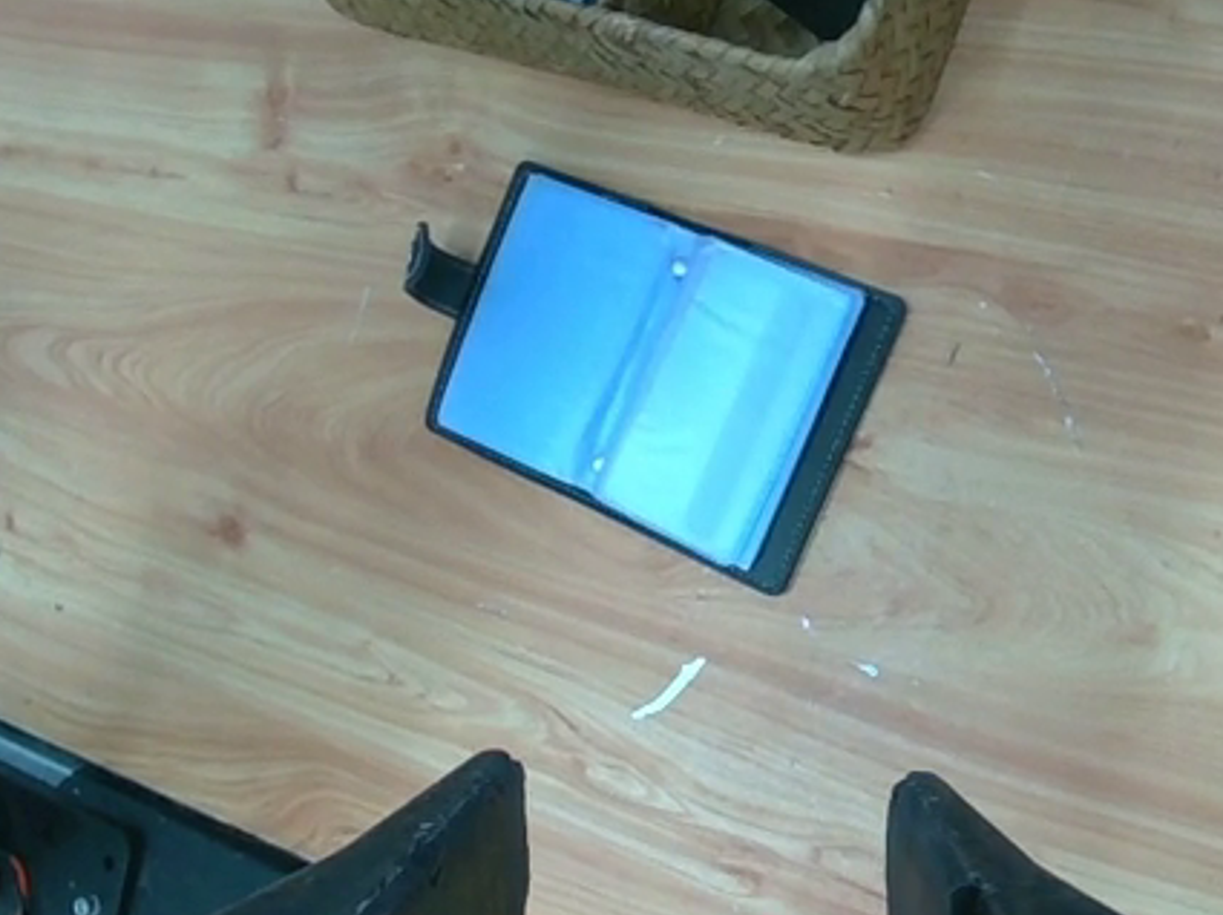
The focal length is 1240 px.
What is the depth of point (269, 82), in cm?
49.4
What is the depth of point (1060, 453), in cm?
37.5
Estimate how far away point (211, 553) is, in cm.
50.4
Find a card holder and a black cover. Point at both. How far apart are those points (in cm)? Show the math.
Card holder: pixel (666, 361), depth ≈ 41.5 cm
Black cover: pixel (444, 280), depth ≈ 45.1 cm
Offset in the image plane ≈ 9.2 cm
Depth offset = 45.1 - 41.5 = 3.6 cm
Distance = sqrt(offset in the image plane^2 + depth offset^2) = sqrt(9.2^2 + 3.6^2) = 9.9 cm
